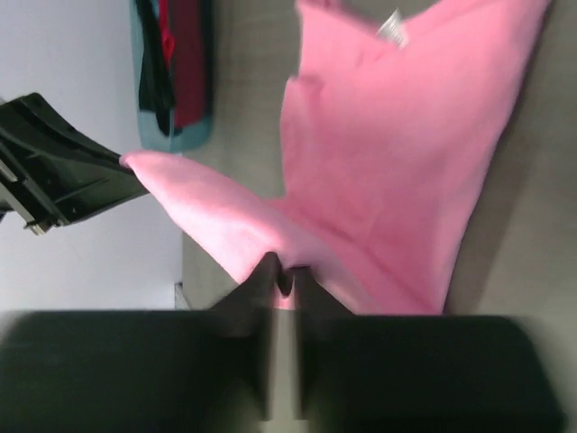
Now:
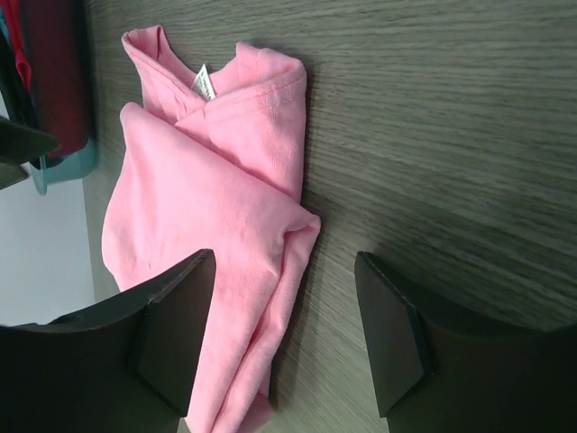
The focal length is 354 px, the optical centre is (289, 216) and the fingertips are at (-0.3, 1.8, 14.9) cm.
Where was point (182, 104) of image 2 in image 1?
[366, 52]
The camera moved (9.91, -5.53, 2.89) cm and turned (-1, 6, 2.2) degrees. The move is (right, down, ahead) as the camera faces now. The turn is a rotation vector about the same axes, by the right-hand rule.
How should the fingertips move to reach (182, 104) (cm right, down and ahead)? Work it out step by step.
Match in image 1: (366, 52)
Lens distortion: small
Without the rotation = (366, 52) rotated by (1, -6, -2.2) degrees = (322, 45)
Shift in x = 322 − 182 = 140 px
Pixels from centre = 322 − 289 = 33 px
Depth = (focal length × move right − pixels from centre × move ahead) ÷ shift = (354 × 9.91 − 33 × 2.89) ÷ 140 = (3508.14 − 95.37) ÷ 140 = 3412.77 ÷ 140 = 24.4 cm
Right of the camera = (x − centre x) × depth ÷ focal length = (182 − 289) × 24.4 ÷ 354 = -7.4 cm
Down from the camera = (y − centre y) × depth ÷ focal length = (104 − 216) × 24.4 ÷ 354 = -7.7 cm
Offset = (right, down, depth) − fingertips = (-7.4, -7.7, 24.4) − (-0.3, 1.8, 14.9) = (-7.1, -9.5, 9.5) cm
Would the fingertips close on that exact spot? no
